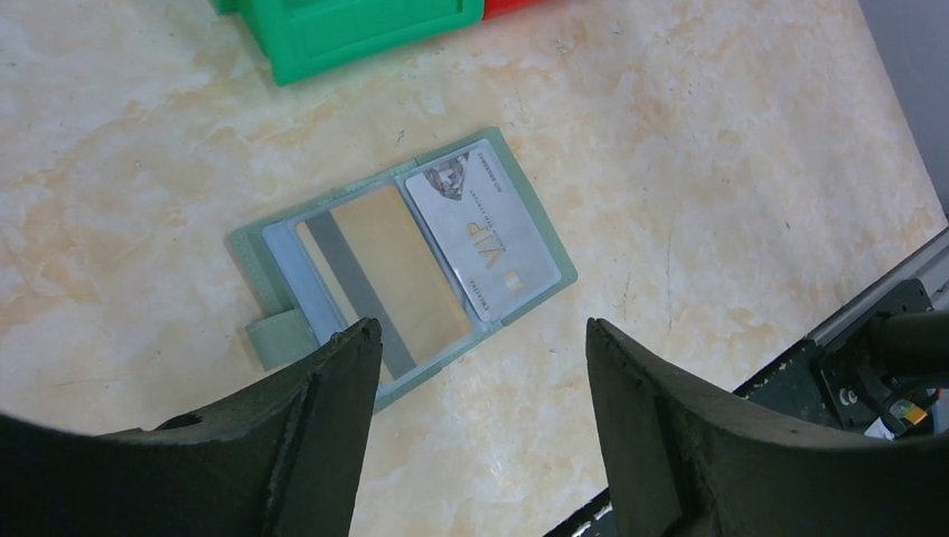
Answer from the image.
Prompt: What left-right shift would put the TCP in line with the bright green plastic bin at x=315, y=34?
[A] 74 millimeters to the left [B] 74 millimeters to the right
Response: [A] 74 millimeters to the left

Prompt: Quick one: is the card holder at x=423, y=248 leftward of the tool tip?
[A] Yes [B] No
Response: [A] Yes

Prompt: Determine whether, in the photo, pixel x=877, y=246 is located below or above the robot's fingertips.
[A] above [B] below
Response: [A] above

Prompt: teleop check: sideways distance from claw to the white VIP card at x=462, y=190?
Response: 11 millimeters to the left

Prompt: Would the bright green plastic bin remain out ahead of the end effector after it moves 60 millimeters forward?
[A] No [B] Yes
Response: [B] Yes

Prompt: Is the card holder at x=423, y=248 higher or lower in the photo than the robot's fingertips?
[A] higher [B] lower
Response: [A] higher

